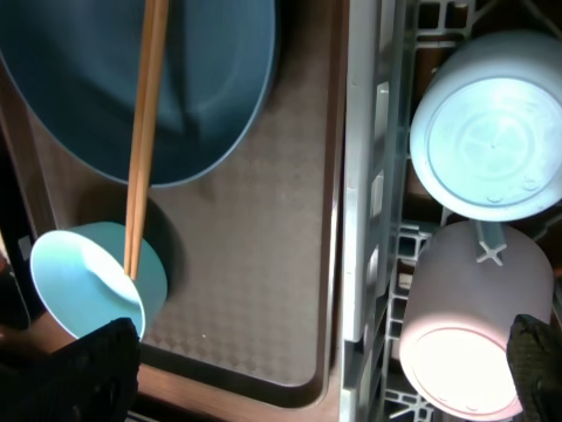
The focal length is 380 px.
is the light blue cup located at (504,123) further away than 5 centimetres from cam yep
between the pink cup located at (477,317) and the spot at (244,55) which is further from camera the spot at (244,55)
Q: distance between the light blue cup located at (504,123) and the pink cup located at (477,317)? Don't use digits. eight centimetres
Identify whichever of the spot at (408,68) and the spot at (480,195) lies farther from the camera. the spot at (408,68)
